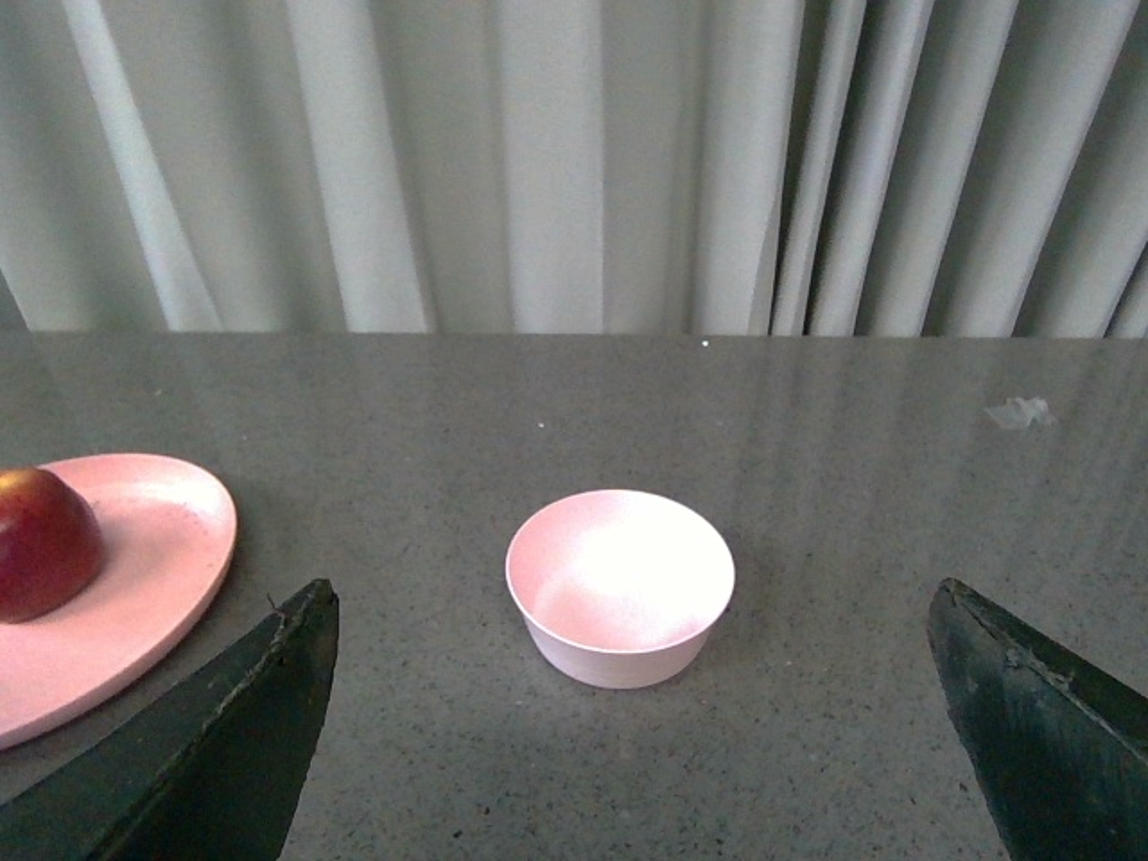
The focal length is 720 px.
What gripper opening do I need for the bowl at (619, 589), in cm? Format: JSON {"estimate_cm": 11.9}
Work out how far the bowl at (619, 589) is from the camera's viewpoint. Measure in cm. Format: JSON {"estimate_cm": 42.4}
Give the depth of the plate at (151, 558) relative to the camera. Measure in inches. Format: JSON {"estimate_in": 17.2}
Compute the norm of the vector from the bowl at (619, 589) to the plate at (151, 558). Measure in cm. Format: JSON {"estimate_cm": 28.8}
